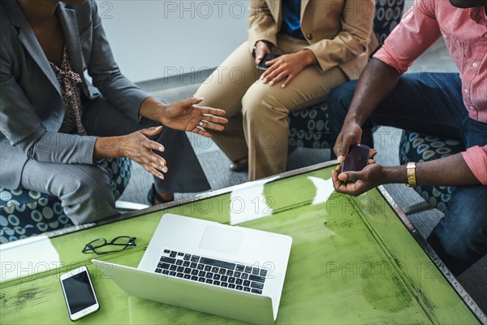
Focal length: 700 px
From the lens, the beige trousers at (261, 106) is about 2.15 m away.
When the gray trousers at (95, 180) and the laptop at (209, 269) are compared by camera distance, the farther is the gray trousers.
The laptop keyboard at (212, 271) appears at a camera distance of 1.65 m.
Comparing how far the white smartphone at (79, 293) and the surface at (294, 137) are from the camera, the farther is the surface at (294, 137).
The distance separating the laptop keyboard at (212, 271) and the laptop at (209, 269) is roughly 0.01 m.
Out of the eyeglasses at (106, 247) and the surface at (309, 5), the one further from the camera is the surface at (309, 5).
